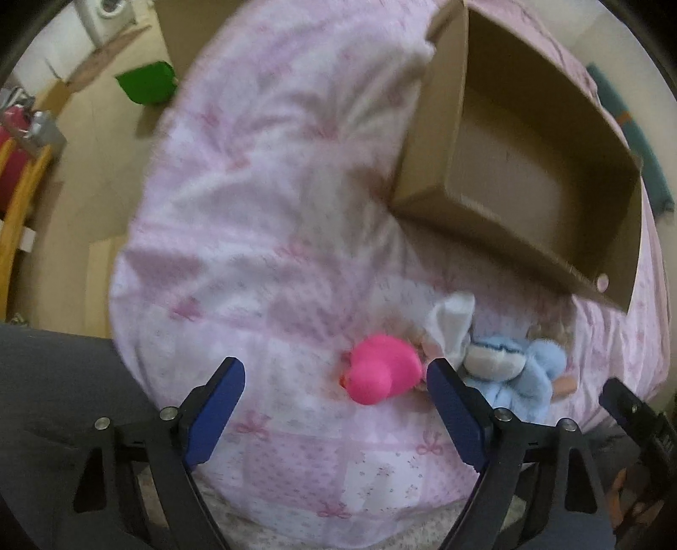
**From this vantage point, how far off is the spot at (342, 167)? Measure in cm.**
18.7

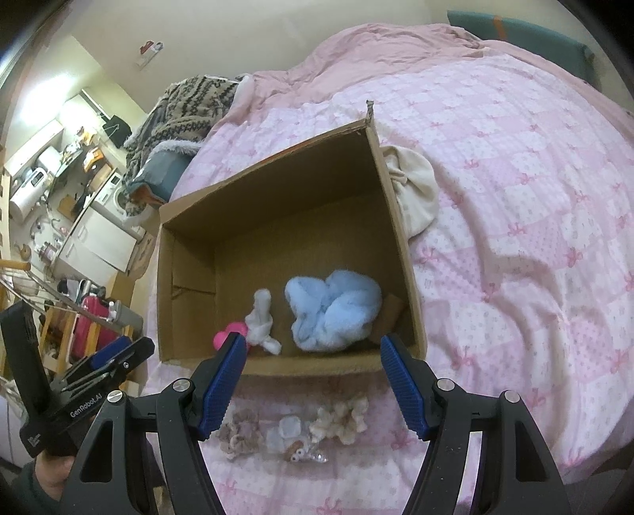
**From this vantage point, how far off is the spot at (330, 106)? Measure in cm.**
61.6

